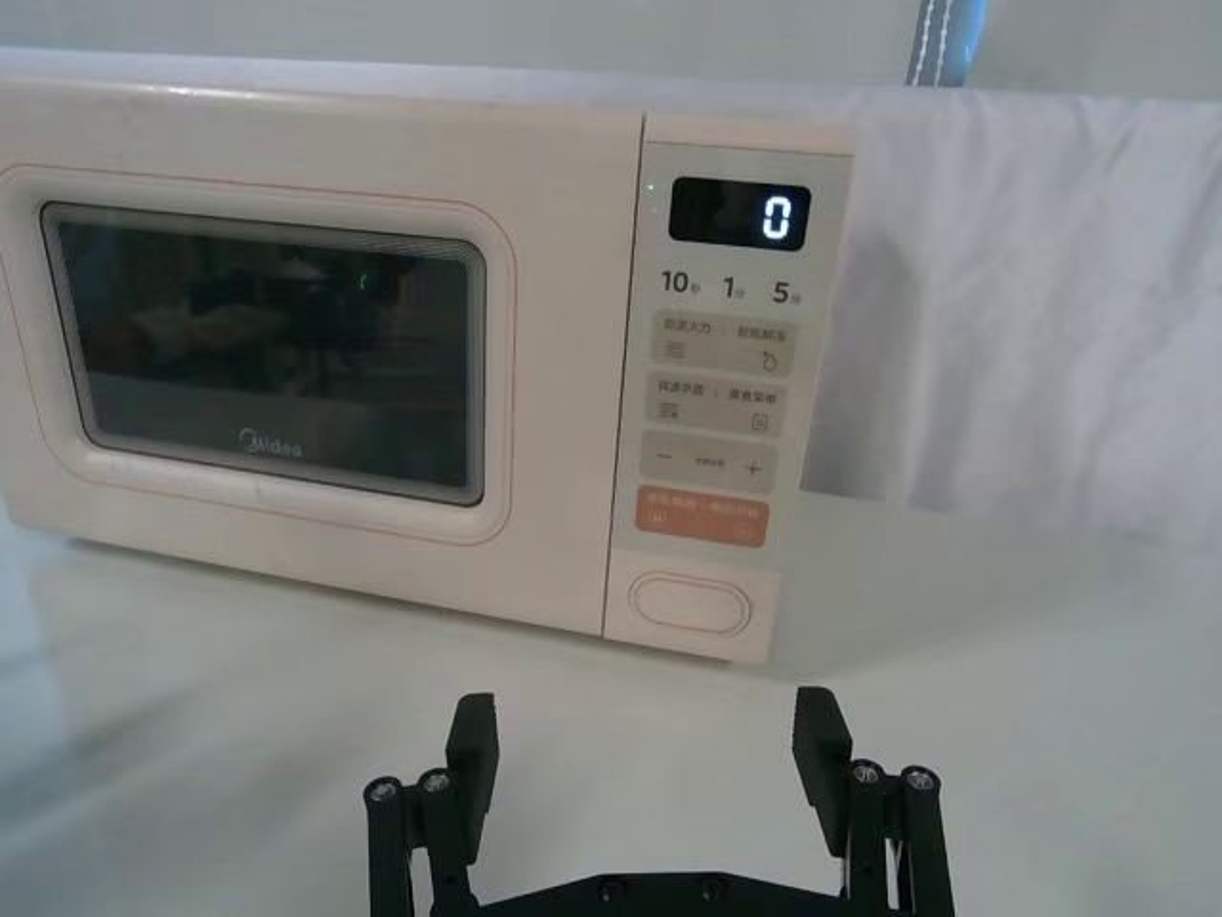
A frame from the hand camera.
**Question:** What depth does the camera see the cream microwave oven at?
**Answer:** Roughly 330 millimeters.

